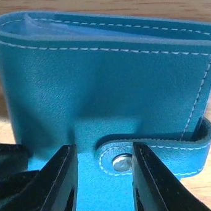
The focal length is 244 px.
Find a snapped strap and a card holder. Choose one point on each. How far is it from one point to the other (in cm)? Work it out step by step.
Snapped strap: pixel (160, 148), depth ≈ 9.2 cm
Card holder: pixel (105, 79), depth ≈ 7.9 cm
Offset in the image plane ≈ 3.4 cm
Depth offset = 9.2 - 7.9 = 1.3 cm
Distance = √(offset in the image plane² + depth offset²) = √(3.4² + 1.3²) = 3.6 cm
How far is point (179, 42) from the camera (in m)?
0.072
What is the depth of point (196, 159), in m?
0.095
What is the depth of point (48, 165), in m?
0.074
